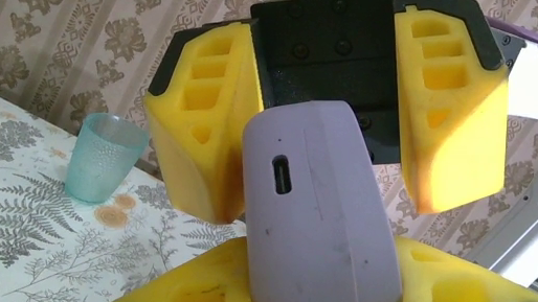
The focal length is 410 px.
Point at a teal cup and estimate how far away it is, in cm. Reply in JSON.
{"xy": [112, 143], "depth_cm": 47.0}
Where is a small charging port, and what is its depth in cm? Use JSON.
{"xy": [282, 175], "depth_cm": 7.7}
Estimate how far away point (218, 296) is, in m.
0.068
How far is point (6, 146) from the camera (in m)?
0.514
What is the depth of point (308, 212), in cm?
6.9
